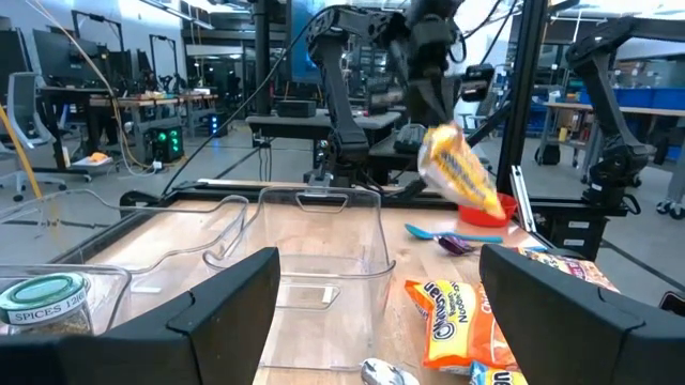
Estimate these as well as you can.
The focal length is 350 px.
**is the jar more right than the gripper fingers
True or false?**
False.

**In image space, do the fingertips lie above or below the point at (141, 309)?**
Above.

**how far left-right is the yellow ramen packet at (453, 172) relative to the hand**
0.120 m to the right.

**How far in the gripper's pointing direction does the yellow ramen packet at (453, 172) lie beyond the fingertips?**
0.309 m.

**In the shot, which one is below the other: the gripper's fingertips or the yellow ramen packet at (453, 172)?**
The gripper's fingertips.

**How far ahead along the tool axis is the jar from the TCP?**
0.087 m.

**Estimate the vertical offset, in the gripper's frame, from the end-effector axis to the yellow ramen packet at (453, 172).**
0.062 m down.

